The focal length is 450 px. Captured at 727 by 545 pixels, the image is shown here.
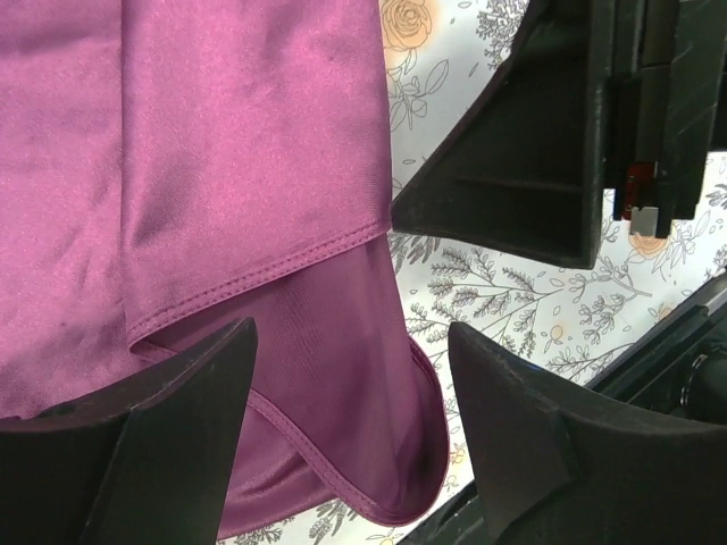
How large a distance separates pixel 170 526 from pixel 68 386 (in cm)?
13.7

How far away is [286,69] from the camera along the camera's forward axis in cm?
20.2

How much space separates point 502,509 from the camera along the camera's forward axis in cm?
9.6

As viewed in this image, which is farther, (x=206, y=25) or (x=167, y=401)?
(x=206, y=25)

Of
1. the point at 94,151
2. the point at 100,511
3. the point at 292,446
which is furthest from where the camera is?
the point at 292,446

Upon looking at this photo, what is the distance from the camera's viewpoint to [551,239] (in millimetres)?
146

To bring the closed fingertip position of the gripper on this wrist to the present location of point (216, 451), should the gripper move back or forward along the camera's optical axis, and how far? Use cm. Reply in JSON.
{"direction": "back", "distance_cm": 4.0}

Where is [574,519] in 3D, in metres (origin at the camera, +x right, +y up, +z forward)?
(0.034, -0.037, 0.067)

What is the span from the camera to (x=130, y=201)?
0.185 meters

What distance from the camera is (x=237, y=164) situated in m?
0.204

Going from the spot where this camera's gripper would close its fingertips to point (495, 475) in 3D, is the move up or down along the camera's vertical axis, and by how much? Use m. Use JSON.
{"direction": "down", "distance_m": 0.027}

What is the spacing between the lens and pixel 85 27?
0.175m

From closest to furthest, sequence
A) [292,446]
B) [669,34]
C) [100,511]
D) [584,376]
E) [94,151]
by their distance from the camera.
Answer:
[100,511] → [669,34] → [94,151] → [292,446] → [584,376]

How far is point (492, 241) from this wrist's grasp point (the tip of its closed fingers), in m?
0.058

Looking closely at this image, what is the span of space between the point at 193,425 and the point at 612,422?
0.079 m

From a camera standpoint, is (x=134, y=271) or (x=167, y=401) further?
(x=134, y=271)

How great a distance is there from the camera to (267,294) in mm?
217

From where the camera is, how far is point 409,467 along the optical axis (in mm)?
237

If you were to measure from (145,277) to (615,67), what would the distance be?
18.2cm

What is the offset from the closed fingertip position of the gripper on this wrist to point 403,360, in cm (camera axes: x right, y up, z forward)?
(2.8, -2.8, 9.3)

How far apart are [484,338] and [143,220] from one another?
14.8 centimetres

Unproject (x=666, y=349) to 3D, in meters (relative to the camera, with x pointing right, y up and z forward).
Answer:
(0.214, -0.050, 0.302)

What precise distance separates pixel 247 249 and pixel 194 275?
2.6cm

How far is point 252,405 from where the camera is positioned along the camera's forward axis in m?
0.211

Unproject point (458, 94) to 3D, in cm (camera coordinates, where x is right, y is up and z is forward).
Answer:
(5.4, 9.5, 23.1)

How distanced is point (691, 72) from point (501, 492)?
0.107m

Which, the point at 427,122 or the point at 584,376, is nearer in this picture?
the point at 427,122
